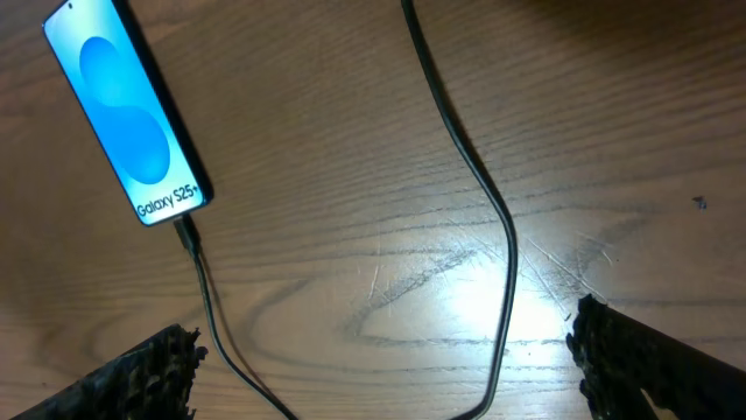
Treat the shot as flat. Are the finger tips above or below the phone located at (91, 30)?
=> Below
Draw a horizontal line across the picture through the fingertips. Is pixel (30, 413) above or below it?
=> Below
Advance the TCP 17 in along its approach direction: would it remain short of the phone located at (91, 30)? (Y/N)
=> N
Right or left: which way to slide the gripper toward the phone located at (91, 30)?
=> Left
